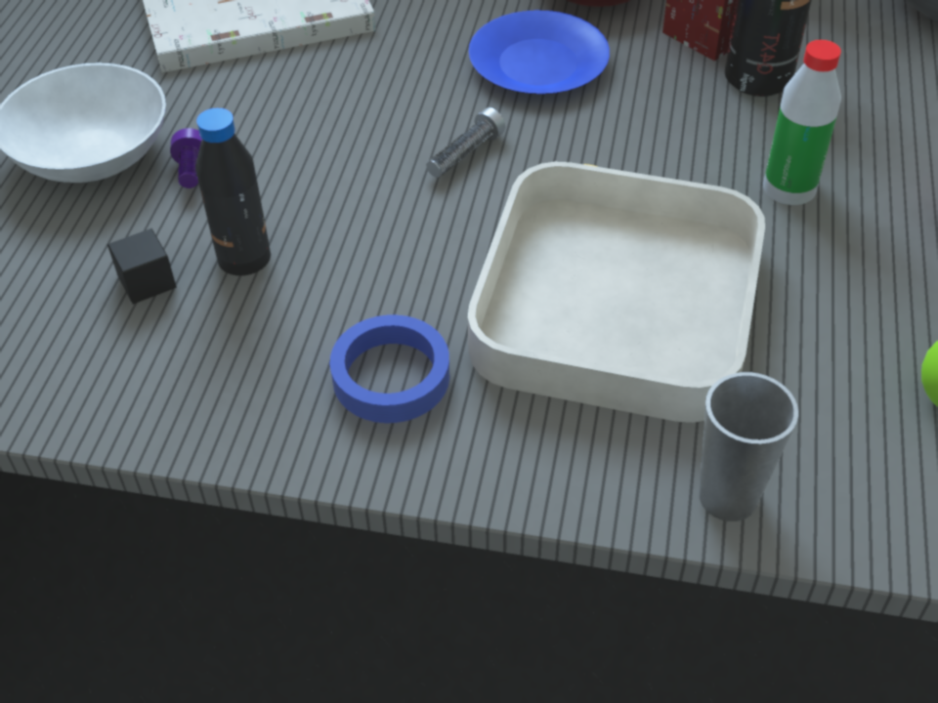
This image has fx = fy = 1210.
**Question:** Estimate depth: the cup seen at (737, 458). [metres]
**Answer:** 0.86 m.

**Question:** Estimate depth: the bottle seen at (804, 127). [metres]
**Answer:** 1.10 m.

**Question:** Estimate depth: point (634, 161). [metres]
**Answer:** 1.22 m.

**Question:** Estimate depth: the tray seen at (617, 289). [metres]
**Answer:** 1.10 m.

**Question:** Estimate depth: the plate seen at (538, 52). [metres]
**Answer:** 1.34 m.

